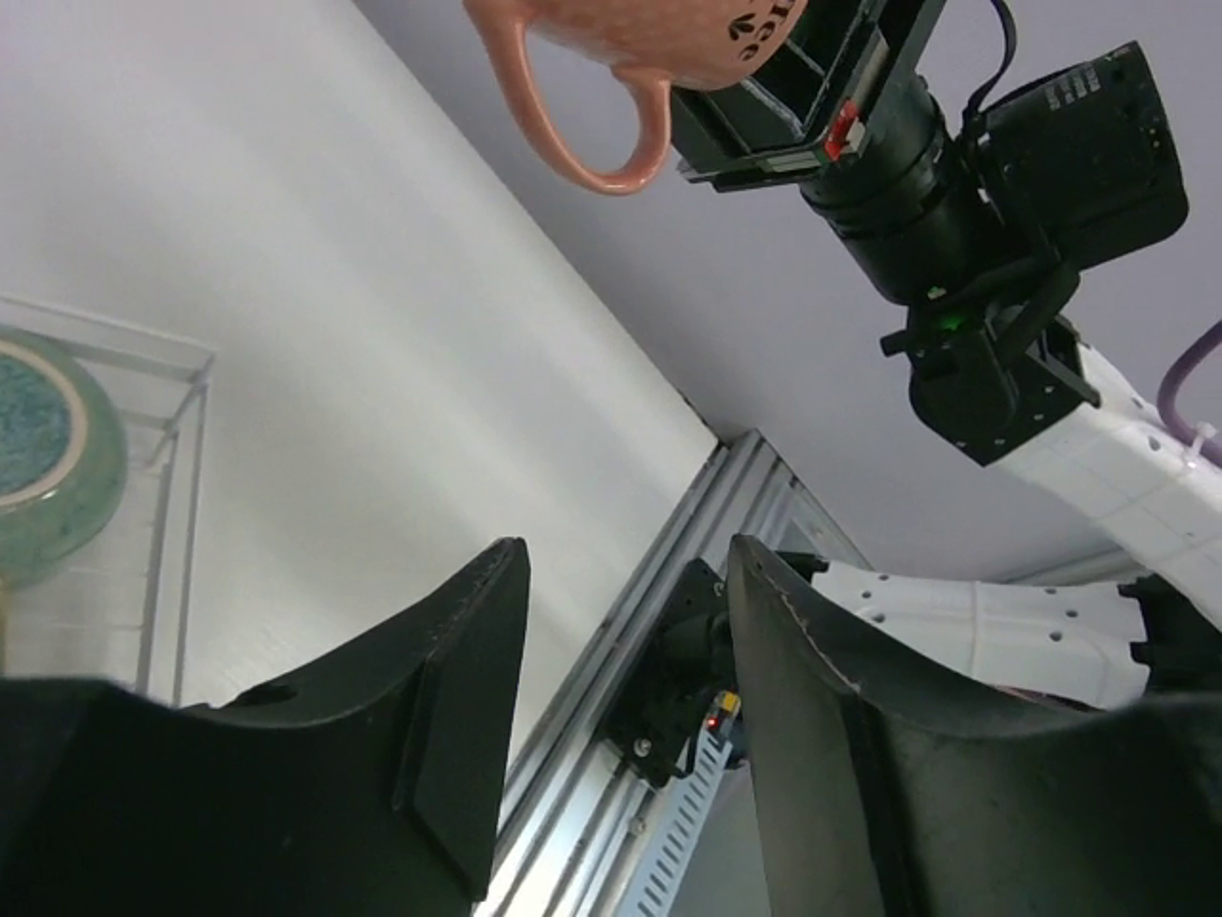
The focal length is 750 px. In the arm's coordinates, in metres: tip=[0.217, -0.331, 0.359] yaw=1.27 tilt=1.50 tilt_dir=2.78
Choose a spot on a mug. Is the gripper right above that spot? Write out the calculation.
Mug: at (701, 46)
Going straight down, the gripper lands at: (203, 800)
Gap right in the image ≈ -0.011 m, ignoring height (the point only appears right of the landing spot because of the viewpoint)
Gap up in the image ≈ 0.118 m
Image right, in the arm's axes = (cos(yaw), sin(yaw)) = (cos(1.27), sin(1.27)) = (0.296, 0.955)
Image up, in the arm's axes = (-sin(yaw), cos(yaw)) = (-0.955, 0.296)
Move = gap right * image right + gap up * image up = -0.011 * (0.296, 0.955) + 0.118 * (-0.955, 0.296) = (-0.116, 0.024) m
Target = tip + move = (0.217, -0.331) + (-0.116, 0.024) = (0.101, -0.307) m
Length of the move = sqrt((-0.116)^2 + 0.024^2) = 0.118 m
Lined up (within 0.02 m)? 0.118 >= 0.02, so no
